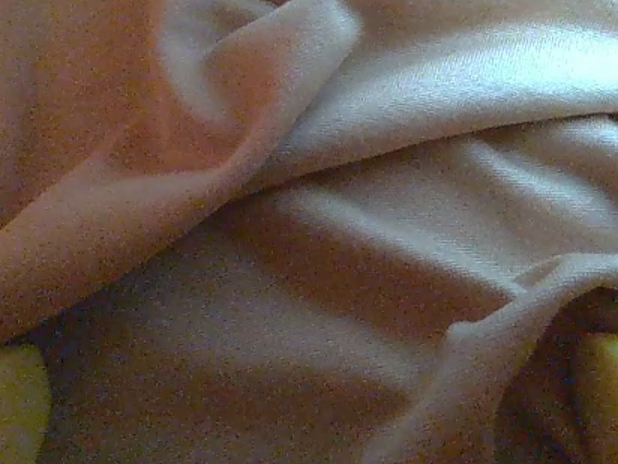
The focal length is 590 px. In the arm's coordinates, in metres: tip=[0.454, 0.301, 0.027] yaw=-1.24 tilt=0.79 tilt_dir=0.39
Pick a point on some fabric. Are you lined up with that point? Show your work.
Fabric: at (305, 206)
Going straight down, the gripper lands at: (308, 368)
Gap right in the picture ≈ -0.001 m
Gap up in the picture ≈ 0.026 m
Picture right, in the arm's axes = (cos(yaw), sin(yaw)) = (cos(-1.24), sin(-1.24)) = (0.325, -0.946)
Picture up, in the arm's axes = (-sin(yaw), cos(yaw)) = (0.946, 0.325)
Move = gap right · picture right + gap up · picture up = -0.001 · (0.325, -0.946) + 0.026 · (0.946, 0.325) = (0.024, 0.009) m
Goal = tip + move = (0.454, 0.301) + (0.024, 0.009) = (0.478, 0.310) m
Length of the move = √(0.024² + 0.009²) = 0.026 m
Lined up (within 0.02 m)? 0.026 ≥ 0.02, so no
